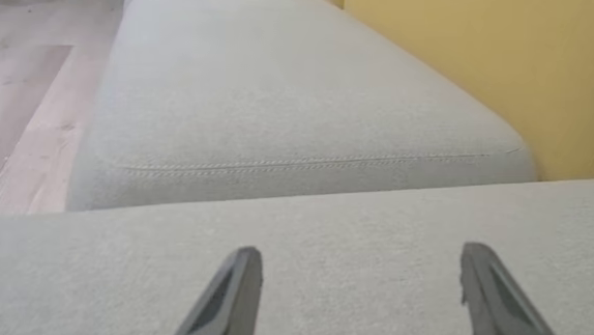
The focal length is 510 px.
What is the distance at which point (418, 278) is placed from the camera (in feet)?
0.955

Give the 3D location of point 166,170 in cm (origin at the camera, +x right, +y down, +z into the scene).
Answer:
(-12.8, 0.4, 52.4)

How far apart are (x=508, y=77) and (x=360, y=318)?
609 mm

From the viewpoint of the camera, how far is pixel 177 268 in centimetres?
30.5

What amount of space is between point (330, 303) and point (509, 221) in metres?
0.171

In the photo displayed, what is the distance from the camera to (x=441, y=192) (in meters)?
0.413

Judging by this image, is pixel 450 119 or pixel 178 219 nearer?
pixel 178 219

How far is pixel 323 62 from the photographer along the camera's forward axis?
77.4cm

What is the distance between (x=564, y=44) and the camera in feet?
2.081

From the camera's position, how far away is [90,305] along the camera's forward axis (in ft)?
0.892

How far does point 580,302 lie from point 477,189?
0.538ft

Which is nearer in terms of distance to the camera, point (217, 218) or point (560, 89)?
point (217, 218)

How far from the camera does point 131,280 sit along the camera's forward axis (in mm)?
293

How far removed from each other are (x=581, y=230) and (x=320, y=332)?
223mm

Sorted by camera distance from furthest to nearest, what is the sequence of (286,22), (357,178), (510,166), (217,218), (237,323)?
(286,22), (510,166), (357,178), (217,218), (237,323)

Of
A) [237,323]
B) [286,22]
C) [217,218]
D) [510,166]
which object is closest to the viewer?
[237,323]

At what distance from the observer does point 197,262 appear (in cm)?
31.0

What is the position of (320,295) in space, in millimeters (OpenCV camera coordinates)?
(13, 71, 279)

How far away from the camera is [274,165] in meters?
0.543

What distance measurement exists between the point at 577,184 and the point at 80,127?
1338 mm

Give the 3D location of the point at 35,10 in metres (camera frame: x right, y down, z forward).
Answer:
(-1.318, -0.788, 2.800)

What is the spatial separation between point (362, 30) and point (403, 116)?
49.4cm
